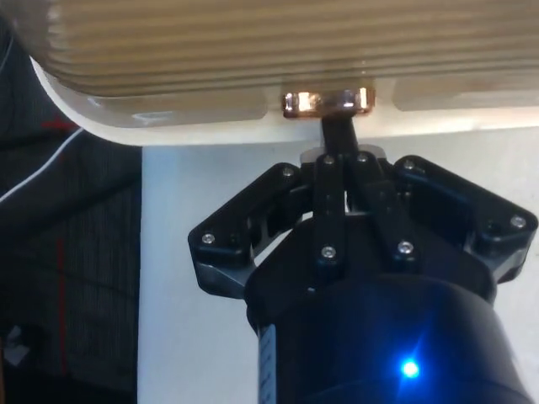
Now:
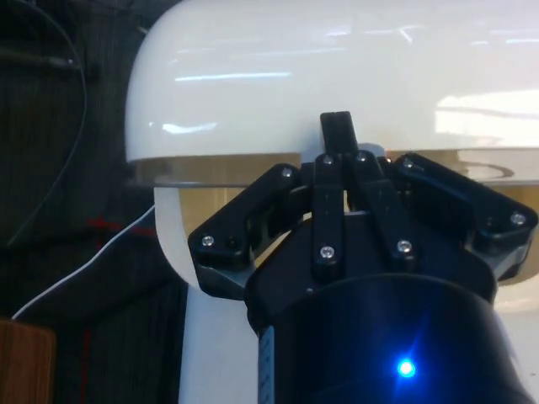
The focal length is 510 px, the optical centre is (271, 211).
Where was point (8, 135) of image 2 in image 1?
out of view
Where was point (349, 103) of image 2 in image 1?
out of view
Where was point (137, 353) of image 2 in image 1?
[114, 261]
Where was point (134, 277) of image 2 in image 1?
[102, 182]
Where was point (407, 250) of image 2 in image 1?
moved
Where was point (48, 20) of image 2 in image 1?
out of view
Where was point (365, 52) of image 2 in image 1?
out of view
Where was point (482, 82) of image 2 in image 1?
out of view
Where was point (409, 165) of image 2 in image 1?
moved
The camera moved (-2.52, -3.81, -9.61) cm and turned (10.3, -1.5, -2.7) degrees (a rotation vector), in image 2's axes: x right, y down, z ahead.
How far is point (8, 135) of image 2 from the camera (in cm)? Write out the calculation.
Same point in image 1: out of view, so can't triangulate
Depth ~ 153.2 cm
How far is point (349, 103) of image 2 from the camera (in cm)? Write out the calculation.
Same point in image 1: out of view, so can't triangulate
Depth ~ 24.7 cm
